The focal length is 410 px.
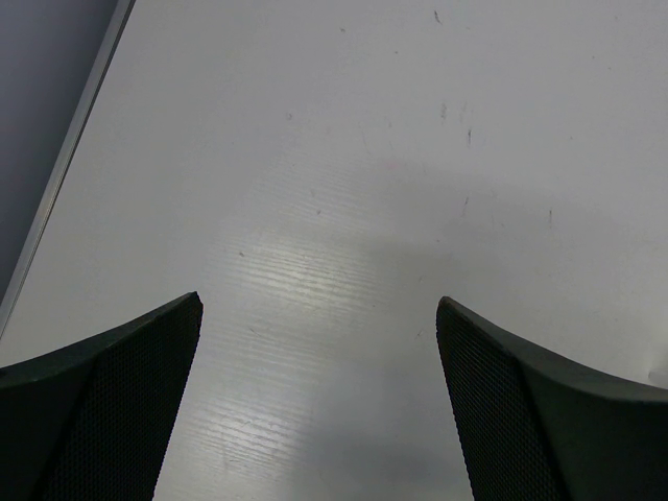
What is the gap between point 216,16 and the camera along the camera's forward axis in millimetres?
344

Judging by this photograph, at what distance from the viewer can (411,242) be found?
0.303m

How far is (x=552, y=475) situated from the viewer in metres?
0.067

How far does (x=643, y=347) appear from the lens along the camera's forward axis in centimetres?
28.6

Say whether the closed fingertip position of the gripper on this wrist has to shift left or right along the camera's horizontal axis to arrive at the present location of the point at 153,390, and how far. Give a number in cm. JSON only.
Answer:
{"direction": "left", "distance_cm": 4.4}

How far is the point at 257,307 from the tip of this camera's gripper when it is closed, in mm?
156

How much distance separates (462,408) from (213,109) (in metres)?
0.297

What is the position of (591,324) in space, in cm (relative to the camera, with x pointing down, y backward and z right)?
(5.1, -28.9, 18.5)

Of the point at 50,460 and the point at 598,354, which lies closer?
the point at 50,460

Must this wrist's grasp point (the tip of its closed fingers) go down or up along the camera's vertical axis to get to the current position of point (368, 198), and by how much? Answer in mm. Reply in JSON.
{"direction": "up", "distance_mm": 59}

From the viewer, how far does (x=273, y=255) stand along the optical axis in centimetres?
30.3

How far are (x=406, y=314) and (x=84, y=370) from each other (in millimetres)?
235

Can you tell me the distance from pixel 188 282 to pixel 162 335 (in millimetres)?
190

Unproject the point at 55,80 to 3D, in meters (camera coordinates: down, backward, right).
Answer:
(-0.145, -0.339, -0.233)

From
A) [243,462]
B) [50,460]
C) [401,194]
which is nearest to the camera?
[50,460]

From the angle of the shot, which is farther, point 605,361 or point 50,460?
point 605,361

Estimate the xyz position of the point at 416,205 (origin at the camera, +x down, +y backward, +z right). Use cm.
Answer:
(-3.6, -30.9, 6.4)

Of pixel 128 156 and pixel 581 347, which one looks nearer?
pixel 581 347

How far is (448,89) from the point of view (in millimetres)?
327

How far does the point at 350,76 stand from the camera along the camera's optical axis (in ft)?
1.084

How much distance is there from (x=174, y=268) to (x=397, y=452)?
8.05 inches

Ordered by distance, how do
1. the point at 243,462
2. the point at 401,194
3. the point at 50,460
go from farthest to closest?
1. the point at 401,194
2. the point at 243,462
3. the point at 50,460

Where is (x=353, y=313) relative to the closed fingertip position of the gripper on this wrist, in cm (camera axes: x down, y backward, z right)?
(2.6, -14.4, 2.1)

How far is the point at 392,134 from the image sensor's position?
32.0 cm

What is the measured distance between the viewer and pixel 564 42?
33.3 centimetres

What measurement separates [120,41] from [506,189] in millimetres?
340

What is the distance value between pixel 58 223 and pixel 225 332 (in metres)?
0.156
